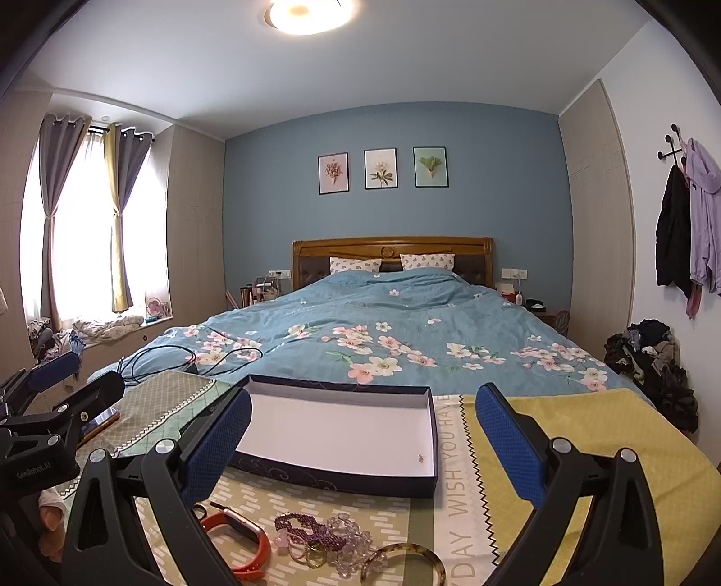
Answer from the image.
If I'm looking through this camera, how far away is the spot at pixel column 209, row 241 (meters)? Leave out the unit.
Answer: 2.56
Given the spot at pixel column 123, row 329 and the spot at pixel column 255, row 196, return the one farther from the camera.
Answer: spot at pixel column 255, row 196
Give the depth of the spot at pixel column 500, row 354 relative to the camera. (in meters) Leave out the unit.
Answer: 0.81
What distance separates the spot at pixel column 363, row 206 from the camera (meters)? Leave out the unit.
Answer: 2.37
